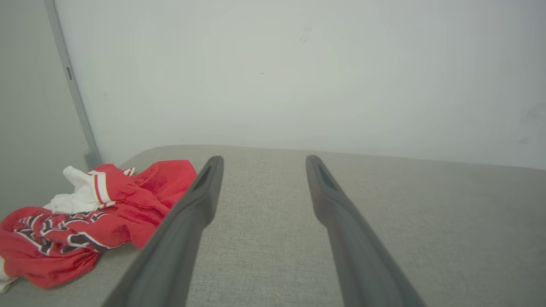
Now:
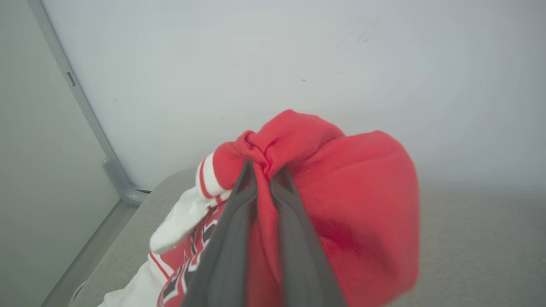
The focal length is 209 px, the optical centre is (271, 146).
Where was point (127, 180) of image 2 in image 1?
hidden
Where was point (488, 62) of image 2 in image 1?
[390, 55]
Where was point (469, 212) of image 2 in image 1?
[389, 161]
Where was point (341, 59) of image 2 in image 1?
[283, 57]
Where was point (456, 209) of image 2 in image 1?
[379, 159]
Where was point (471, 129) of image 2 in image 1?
[392, 109]
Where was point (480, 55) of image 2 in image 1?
[383, 50]
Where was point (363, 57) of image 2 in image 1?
[299, 55]
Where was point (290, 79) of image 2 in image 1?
[246, 74]
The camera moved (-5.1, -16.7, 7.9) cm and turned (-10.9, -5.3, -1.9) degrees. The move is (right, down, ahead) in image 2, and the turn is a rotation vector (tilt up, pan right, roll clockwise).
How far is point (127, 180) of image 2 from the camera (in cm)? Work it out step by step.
In image 1: hidden, so can't triangulate
Depth by eye ≈ 76.7 cm
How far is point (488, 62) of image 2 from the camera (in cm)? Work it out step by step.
In image 1: (390, 55)
Lens distortion: too large to triangulate
Depth by eye ≈ 38.8 cm
